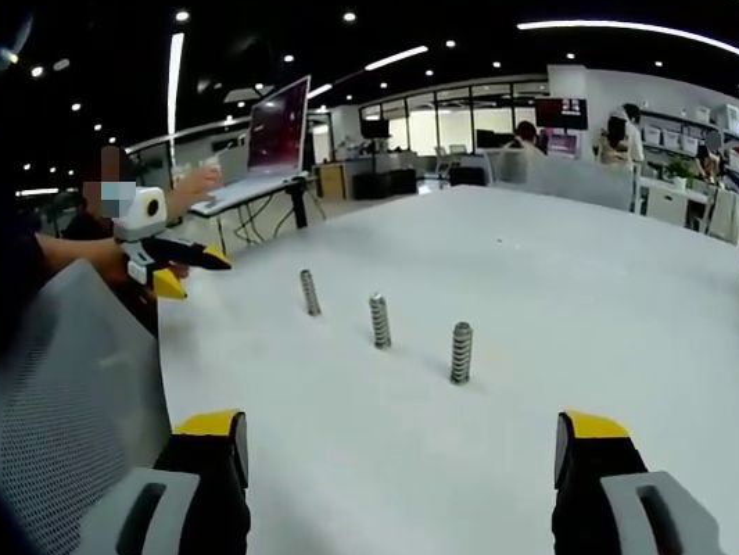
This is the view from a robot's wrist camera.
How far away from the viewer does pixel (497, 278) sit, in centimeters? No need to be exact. 40 centimeters
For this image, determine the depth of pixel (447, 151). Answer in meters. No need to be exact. 5.69 meters
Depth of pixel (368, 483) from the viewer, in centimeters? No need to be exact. 16 centimeters
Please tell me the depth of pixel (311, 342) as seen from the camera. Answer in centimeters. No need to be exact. 32 centimeters
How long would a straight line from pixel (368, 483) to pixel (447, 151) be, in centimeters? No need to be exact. 641 centimeters
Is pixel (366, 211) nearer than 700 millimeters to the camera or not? no
